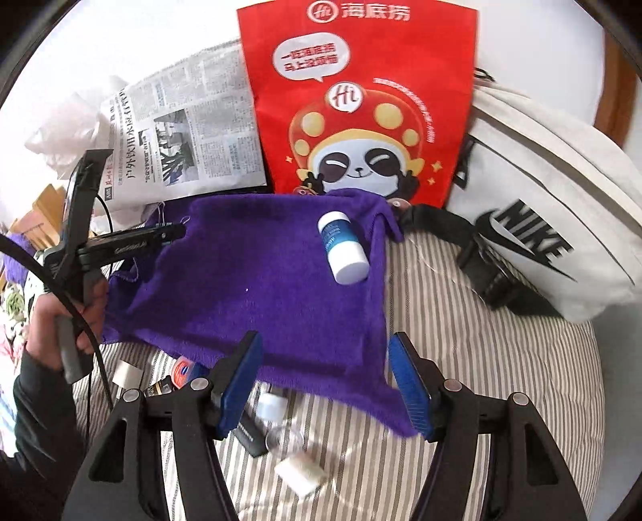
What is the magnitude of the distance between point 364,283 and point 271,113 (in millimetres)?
211

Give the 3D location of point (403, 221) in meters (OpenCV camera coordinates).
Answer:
(0.091, -0.060, 0.280)

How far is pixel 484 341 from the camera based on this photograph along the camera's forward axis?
0.203 metres

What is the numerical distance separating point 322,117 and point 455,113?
0.139 metres

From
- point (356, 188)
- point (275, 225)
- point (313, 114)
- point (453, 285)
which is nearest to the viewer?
point (313, 114)

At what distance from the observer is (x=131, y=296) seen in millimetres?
253

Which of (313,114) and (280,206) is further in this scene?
(280,206)

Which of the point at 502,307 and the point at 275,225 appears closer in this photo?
the point at 502,307

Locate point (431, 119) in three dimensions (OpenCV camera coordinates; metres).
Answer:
(0.106, -0.154, 0.198)

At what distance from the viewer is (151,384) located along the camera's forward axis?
0.194 m

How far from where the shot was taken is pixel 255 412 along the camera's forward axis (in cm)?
18.2

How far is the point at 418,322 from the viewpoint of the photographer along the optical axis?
0.224 metres

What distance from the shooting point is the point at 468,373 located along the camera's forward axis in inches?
7.35

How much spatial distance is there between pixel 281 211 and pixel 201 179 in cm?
12.3

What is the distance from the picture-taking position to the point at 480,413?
2.40 inches

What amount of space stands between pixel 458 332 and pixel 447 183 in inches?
6.80

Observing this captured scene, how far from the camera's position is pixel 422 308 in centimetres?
23.2

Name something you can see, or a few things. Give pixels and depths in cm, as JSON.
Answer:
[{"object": "small white cap", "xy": [271, 405], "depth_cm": 16.7}, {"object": "bottle", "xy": [342, 249], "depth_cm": 23.3}, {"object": "white block", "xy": [301, 473], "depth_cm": 13.0}]
